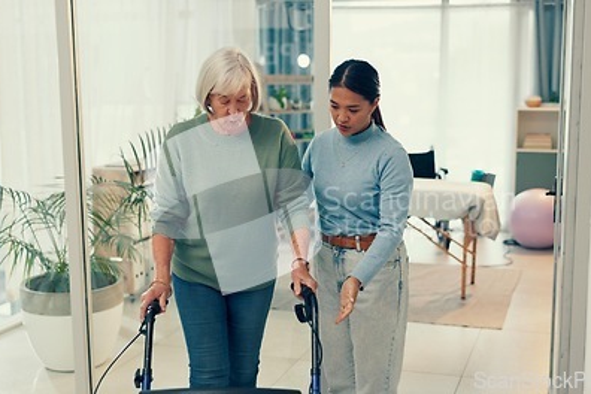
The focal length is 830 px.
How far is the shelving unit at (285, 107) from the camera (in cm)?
306.8
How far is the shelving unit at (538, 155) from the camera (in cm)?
336.1
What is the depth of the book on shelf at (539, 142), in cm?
348.4
